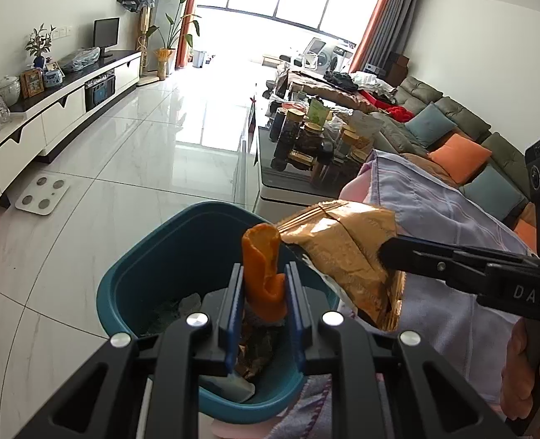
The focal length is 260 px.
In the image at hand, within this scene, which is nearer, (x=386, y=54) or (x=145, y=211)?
(x=145, y=211)

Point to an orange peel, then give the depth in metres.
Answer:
[262, 263], 0.112 metres

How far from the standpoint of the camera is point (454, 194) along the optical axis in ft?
1.172

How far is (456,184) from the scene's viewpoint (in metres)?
1.407

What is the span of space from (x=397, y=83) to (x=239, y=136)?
243.7cm

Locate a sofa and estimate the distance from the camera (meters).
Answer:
[452, 126], 1.650 meters

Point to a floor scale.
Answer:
[43, 194]

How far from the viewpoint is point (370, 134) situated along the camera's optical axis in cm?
105.6

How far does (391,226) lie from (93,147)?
1754mm

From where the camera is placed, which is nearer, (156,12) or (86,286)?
(86,286)

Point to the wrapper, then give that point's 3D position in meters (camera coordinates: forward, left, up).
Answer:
(345, 246), at (0.153, -0.046, -0.017)

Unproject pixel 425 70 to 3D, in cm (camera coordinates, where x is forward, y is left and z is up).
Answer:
(237.3, -199.1, 184.7)

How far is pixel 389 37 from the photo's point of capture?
8.526 ft

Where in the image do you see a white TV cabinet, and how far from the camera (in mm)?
[59,109], 1041 mm

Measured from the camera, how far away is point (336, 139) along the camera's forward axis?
3.267 feet

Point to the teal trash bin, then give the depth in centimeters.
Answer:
[133,275], 21.6 centimeters

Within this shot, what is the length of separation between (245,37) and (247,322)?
4.693m

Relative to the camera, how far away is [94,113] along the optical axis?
4.904 feet

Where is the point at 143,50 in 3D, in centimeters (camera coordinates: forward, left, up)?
(210.9, 140.2, 184.7)

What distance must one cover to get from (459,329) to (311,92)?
7.352 feet

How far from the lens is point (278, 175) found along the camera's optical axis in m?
0.874

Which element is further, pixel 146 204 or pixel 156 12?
pixel 156 12

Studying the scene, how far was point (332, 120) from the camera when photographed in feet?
3.593
